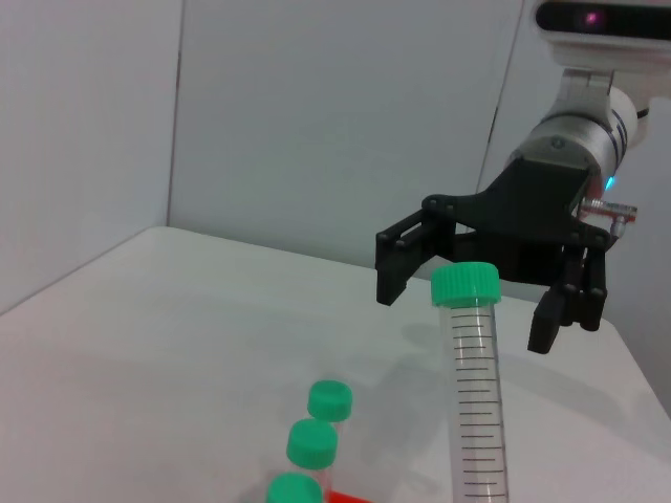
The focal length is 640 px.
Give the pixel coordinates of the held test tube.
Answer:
(474,399)

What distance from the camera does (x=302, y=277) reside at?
753mm

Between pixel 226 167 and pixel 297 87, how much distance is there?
0.453 feet

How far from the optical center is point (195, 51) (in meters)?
0.787

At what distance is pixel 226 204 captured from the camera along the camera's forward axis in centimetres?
84.4

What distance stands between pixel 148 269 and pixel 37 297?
0.420ft

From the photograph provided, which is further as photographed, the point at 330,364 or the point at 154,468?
the point at 330,364

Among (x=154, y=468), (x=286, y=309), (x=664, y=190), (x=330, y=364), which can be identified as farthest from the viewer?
(x=664, y=190)

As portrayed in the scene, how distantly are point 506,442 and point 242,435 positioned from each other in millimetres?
205

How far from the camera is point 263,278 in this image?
2.392ft

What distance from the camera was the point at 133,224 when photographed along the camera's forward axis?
76.5 cm

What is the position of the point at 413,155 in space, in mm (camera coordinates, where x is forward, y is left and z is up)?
(786, -104, 122)

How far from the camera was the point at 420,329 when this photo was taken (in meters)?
0.673

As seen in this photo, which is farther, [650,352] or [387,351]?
[650,352]

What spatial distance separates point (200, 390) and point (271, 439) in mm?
76

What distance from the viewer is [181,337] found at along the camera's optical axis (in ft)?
1.858

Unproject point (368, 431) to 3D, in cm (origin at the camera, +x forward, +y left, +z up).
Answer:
(48.2, -3.0, -13.3)

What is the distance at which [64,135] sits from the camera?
0.580 metres
